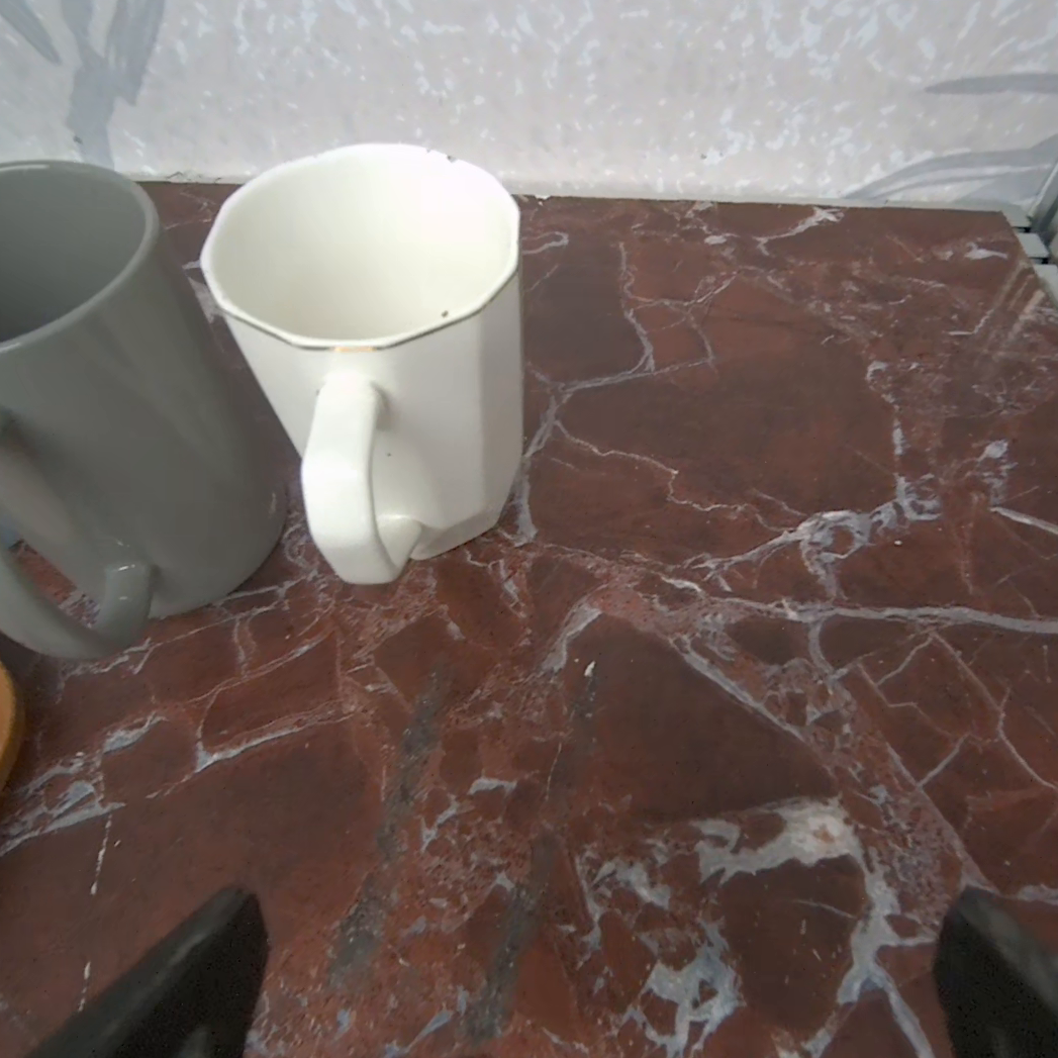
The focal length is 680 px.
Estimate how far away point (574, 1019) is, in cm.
18.5
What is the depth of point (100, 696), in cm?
23.0
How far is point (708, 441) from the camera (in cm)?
29.9
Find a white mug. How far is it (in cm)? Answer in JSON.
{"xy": [363, 251], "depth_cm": 22.2}
